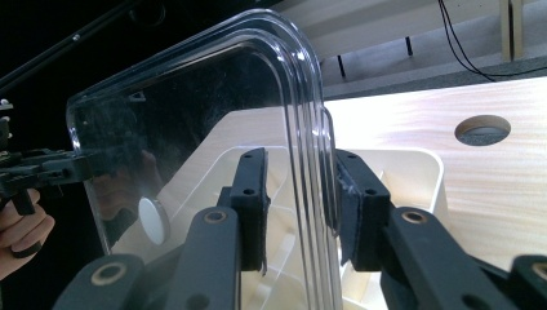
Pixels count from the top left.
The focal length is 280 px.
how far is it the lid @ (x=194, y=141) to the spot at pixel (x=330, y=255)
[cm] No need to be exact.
Measured in 3D, the distance from the lid @ (x=194, y=141) to the spot at pixel (x=330, y=255) is 13 cm.
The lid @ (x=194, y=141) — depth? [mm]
The lid @ (x=194, y=141) appears at a camera distance of 196 mm.
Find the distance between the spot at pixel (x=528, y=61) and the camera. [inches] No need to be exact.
Along the camera's viewing axis, the spot at pixel (x=528, y=61) is 45 in out.
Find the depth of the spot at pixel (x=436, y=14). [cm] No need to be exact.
The spot at pixel (x=436, y=14) sits 122 cm from the camera.
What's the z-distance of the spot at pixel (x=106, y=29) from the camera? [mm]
The spot at pixel (x=106, y=29) is at a depth of 1197 mm.
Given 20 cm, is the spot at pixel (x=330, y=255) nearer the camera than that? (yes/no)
yes
